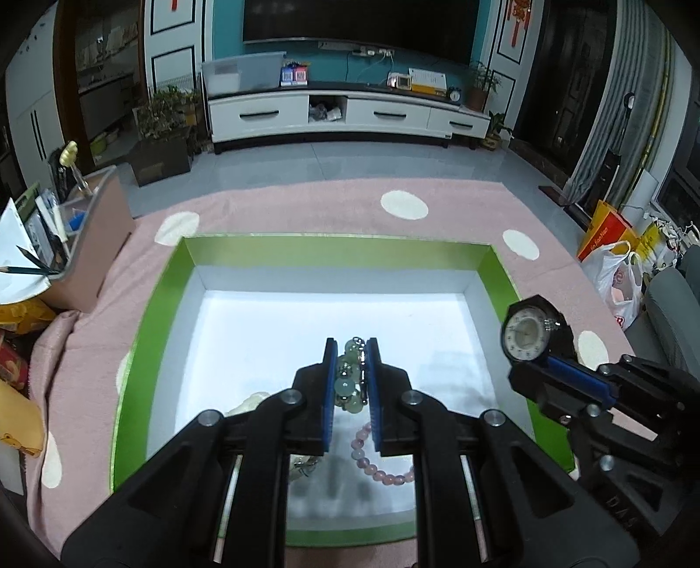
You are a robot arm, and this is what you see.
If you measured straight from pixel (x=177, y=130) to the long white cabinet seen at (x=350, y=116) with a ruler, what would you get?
about 43.2 inches
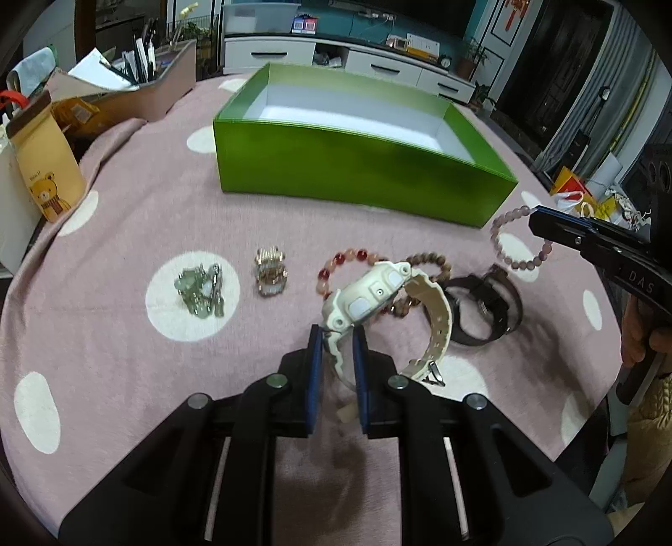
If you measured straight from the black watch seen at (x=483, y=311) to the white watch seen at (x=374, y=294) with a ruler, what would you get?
about 5.8 inches
